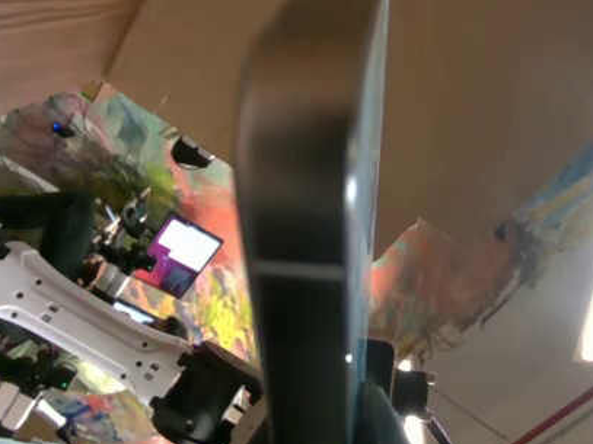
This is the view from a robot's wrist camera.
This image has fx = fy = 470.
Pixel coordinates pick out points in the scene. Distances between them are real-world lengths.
Q: What's the distance between the point at <136, 106> and the point at <13, 265>? Roughly is fine.
A: 227 cm.
Q: What's the distance between the point at <466, 108> and the point at <0, 70>? Roughly is fine.
A: 66 cm.
Q: What's the distance between the point at <219, 358> and the point at <228, 51>? Roughly is fine.
A: 60 cm.
Q: Work out which of the point at <13, 265> and the point at <110, 249> is closer to the camera.
A: The point at <13, 265>.
Q: The point at <466, 108> is how far from the camera? Roughly is fine.
A: 78 cm.
Q: For this photo, is the point at <219, 358> or the point at <136, 106> closer to the camera?
A: The point at <219, 358>.
Q: Does the point at <0, 70> sit beyond the 27 cm mark from the camera?
A: Yes.
